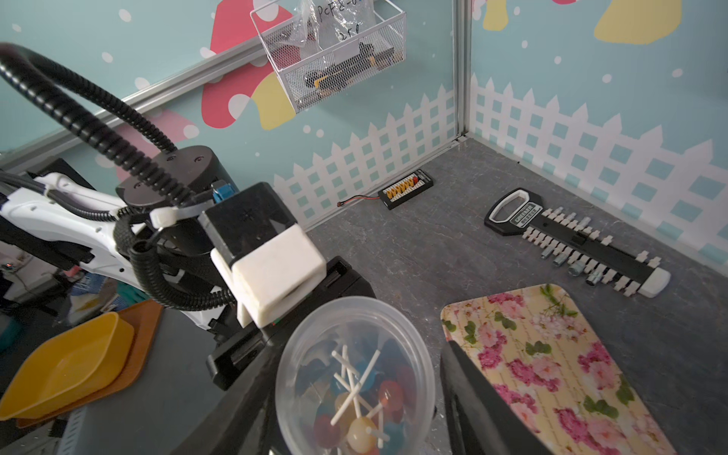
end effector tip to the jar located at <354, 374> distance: 0.6 cm
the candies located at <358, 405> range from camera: 9.4 cm
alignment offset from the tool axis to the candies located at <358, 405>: 0.0 cm to the left and 1.1 cm down
